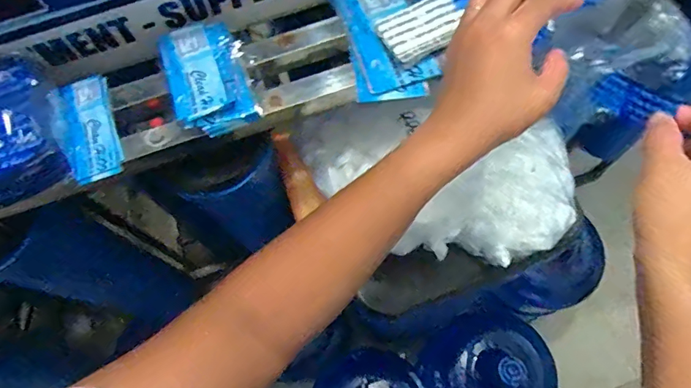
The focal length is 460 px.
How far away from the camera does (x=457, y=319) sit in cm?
100.2

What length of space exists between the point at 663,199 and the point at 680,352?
92mm

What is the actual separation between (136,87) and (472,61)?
0.305 metres

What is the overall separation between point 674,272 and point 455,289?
29.55 inches

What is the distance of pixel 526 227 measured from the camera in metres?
0.552

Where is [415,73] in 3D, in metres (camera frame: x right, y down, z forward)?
(0.063, -0.108, 0.418)

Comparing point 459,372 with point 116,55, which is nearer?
point 116,55

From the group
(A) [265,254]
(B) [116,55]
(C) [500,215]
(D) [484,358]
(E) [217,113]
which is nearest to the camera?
(A) [265,254]

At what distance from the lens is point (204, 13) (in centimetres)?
44.1

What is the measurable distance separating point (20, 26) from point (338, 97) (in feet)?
0.894

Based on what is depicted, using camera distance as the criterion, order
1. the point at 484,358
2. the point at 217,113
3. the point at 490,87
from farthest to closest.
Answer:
the point at 484,358 > the point at 217,113 > the point at 490,87

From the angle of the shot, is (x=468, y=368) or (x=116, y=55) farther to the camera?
(x=468, y=368)

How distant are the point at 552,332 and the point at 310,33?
119.6 centimetres

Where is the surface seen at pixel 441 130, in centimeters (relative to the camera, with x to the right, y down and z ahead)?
(6.8, -4.5, 32.6)

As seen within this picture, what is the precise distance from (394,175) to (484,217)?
25.4 centimetres

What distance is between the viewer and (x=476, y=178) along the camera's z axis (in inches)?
19.25

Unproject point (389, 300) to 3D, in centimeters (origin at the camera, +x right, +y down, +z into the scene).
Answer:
(9.6, 23.2, 100.8)

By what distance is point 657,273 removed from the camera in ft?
0.939

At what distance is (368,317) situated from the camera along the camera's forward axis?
3.274ft

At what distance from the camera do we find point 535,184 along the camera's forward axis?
0.566m

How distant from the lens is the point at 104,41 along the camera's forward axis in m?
0.432

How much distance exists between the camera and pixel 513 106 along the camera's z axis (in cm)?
31.3
